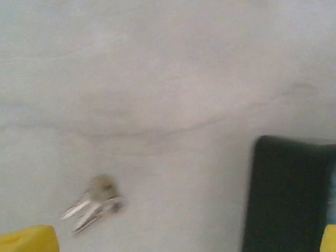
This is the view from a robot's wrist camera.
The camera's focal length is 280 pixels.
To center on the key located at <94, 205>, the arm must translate left.
